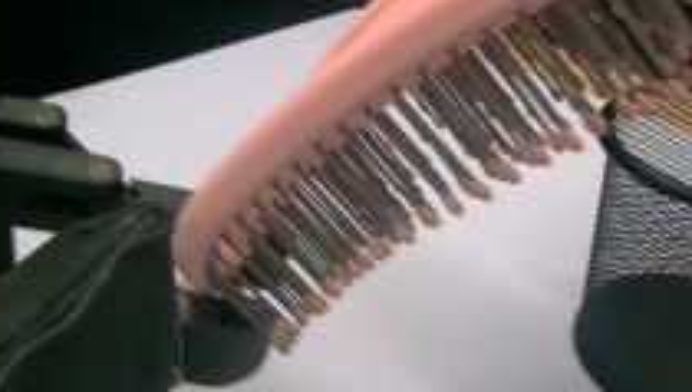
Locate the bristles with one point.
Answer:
(522, 140)

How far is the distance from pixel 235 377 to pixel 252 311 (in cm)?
2.1

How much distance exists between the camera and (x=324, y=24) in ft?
1.975

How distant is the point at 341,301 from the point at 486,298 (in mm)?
63

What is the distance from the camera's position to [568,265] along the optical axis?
0.326 m

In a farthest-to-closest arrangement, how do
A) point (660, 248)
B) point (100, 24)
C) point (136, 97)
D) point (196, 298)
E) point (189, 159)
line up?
point (100, 24) → point (136, 97) → point (189, 159) → point (660, 248) → point (196, 298)

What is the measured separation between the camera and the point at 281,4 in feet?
4.630

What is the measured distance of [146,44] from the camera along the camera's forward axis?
1.289 m

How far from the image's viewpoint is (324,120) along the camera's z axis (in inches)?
4.93

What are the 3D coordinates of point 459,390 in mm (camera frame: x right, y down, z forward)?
(43, 73, 268)

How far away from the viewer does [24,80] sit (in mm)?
1189

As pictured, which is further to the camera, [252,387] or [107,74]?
[107,74]

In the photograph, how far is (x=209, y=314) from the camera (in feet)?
0.497

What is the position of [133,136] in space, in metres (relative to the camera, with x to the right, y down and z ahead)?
(-0.123, -0.036, 0.444)

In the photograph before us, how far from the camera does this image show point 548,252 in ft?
1.098

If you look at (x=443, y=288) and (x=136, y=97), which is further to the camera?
(x=136, y=97)

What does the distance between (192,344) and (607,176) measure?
0.152 metres
